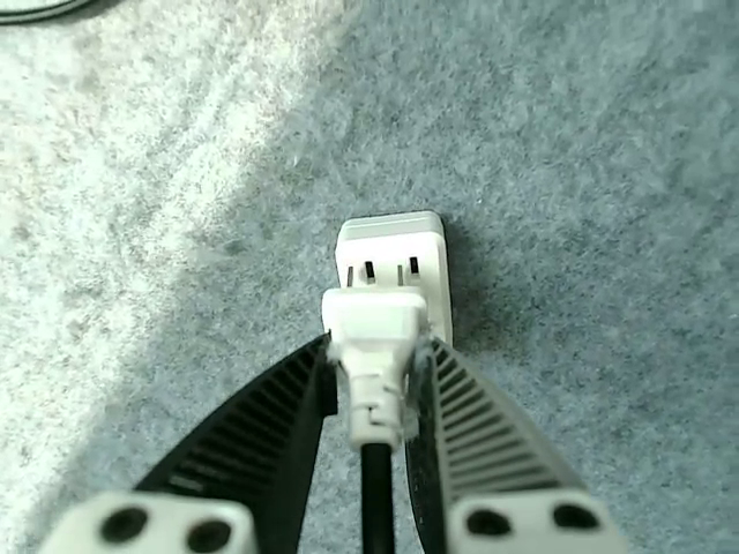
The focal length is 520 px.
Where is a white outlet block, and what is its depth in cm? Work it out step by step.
Location: (390, 255)
Edge pixels: (340, 285), (448, 276)
Size in the image = √((448 - 340)² + (285 - 276)²) = 108 px
True size ≈ 3.0 cm
Distance from the camera = focal length × true size / size in the image = 520 × 3.0 / 108 = 14.4 cm
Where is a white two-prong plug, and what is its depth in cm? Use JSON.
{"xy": [372, 330], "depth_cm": 12.3}
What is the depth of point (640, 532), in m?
0.21
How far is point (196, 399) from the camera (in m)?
0.19
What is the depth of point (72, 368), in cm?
18.2
